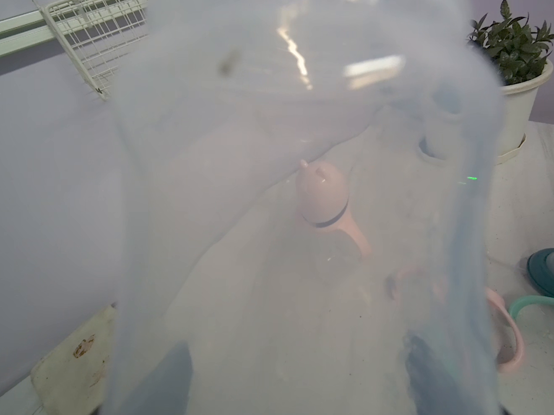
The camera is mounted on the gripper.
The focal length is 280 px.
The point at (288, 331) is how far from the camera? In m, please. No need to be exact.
~0.24 m

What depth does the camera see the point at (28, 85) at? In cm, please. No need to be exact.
~39 cm

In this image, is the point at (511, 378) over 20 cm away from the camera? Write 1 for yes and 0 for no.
1

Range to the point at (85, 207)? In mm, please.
~483 mm

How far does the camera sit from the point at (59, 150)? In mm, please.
~437 mm

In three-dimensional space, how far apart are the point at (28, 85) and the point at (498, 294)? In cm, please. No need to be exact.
~65 cm

